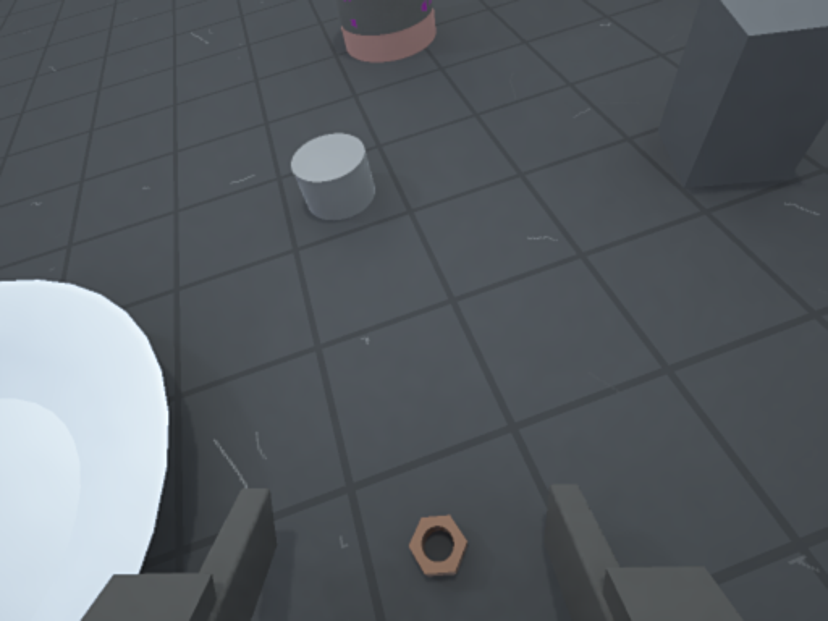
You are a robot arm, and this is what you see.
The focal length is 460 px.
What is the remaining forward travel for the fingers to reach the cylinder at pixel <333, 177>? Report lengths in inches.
4 in
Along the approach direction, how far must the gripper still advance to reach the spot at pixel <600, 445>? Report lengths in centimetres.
2 cm
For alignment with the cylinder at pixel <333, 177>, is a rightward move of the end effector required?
no
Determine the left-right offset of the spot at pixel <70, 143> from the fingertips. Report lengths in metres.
left: 0.20 m
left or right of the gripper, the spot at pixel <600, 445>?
right
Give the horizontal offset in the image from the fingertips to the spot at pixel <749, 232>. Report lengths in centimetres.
right: 12 cm
